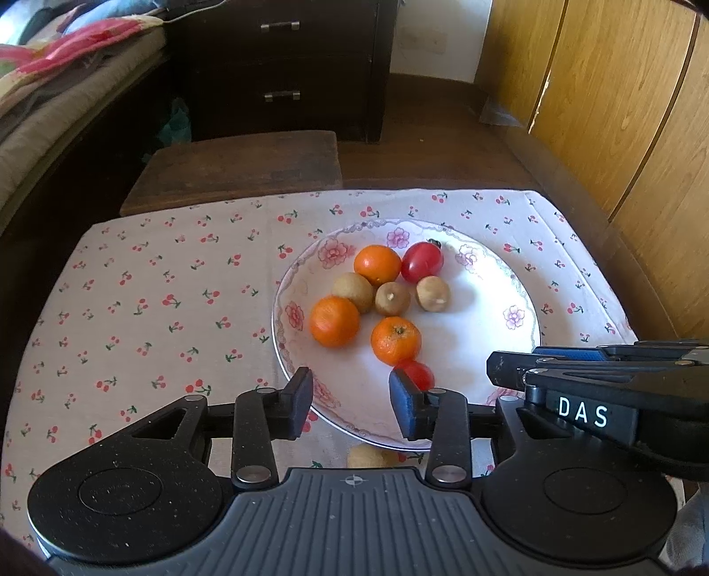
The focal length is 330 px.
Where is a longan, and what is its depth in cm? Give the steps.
Position in the image: (432, 293)
Opposite edges: (433, 276), (433, 312)
Size in pixels = 312 - 276 = 36 px
True size ≈ 2.7 cm
Depth = focal length * true size / size in pixels = 330 * 2.7 / 36 = 24.8 cm
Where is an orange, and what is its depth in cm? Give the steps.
Position in the image: (334, 320)
Opposite edges: (317, 342), (351, 301)
Size in pixels = sqrt((351 - 317)^2 + (342 - 301)^2) = 53 px
True size ≈ 3.5 cm
Depth = focal length * true size / size in pixels = 330 * 3.5 / 53 = 21.8 cm
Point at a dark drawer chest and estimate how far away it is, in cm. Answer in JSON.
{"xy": [284, 66], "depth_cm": 66.8}
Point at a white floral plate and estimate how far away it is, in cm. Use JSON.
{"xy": [510, 305], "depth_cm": 23.4}
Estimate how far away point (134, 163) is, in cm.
49.8
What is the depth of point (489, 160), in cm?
91.8
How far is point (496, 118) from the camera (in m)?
0.999
